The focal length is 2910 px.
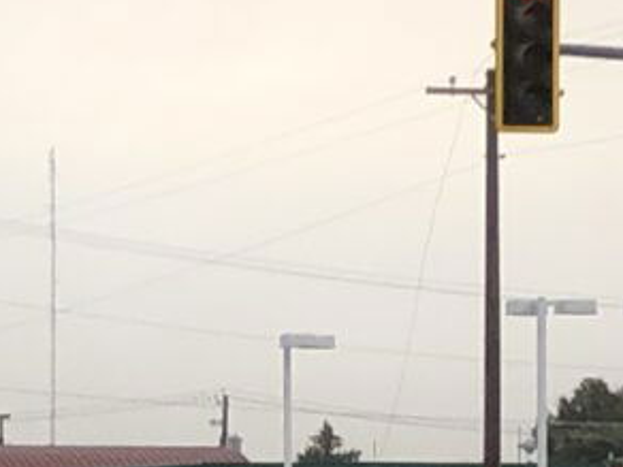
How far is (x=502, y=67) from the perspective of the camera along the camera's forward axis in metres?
24.4

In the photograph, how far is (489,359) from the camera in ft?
152

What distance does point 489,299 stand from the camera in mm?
46205

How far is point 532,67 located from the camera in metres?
24.4

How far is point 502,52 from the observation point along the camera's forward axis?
24.4 m
